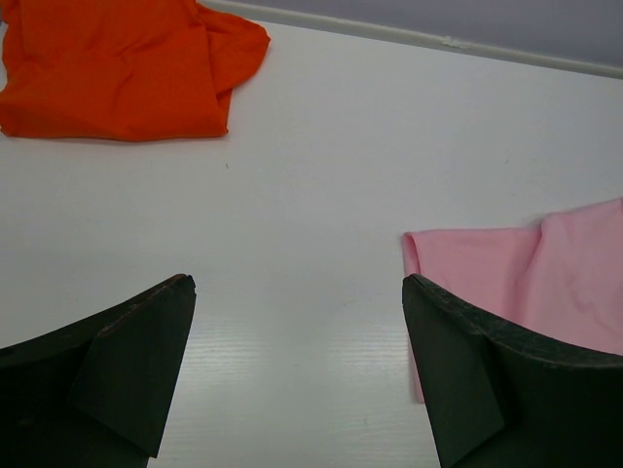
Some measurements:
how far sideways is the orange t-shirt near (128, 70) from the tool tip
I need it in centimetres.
The off-center distance of the orange t-shirt near (128, 70) from the gripper centerline is 20 centimetres to the left.

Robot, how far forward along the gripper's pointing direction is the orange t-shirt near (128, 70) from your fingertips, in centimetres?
The along-axis distance from the fingertips to the orange t-shirt near (128, 70) works out to 33 centimetres.

